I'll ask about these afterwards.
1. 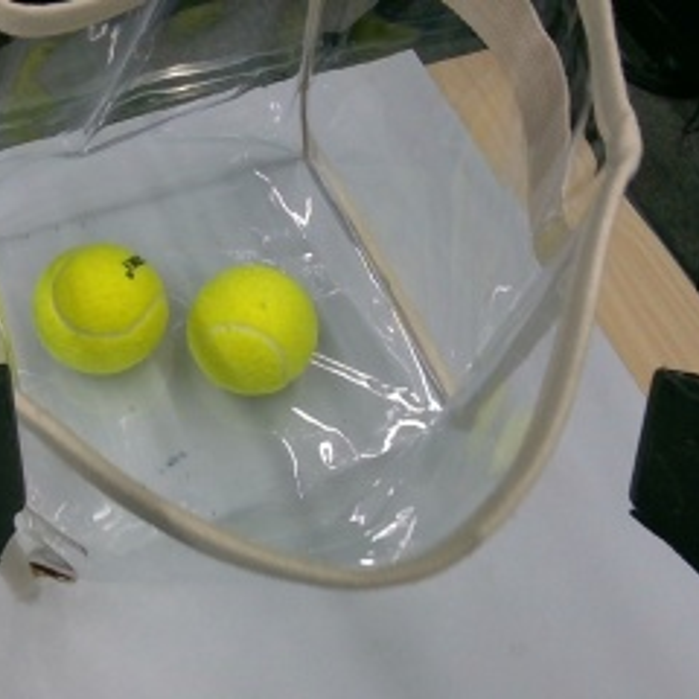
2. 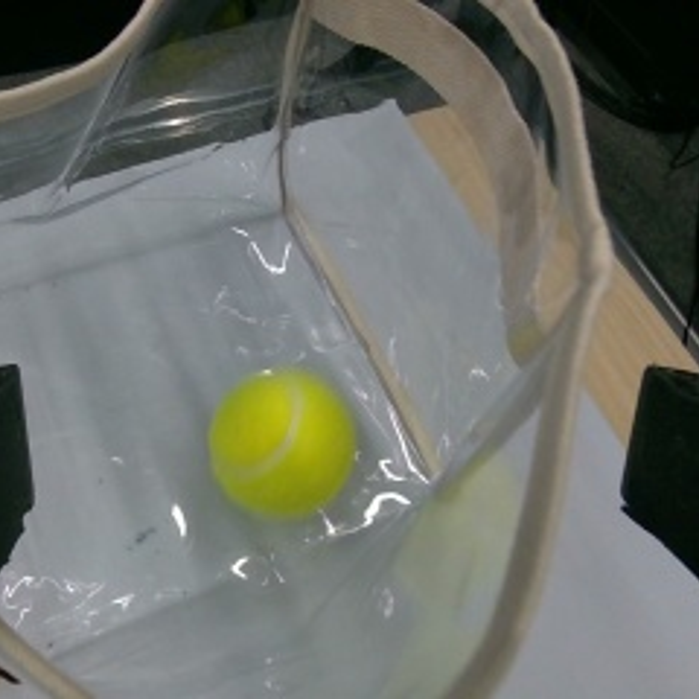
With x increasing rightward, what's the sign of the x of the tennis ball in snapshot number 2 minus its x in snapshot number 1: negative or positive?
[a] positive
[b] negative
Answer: a
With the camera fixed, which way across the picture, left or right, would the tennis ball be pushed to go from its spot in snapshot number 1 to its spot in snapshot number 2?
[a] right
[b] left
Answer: a
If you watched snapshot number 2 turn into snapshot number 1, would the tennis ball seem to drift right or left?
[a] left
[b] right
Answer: a
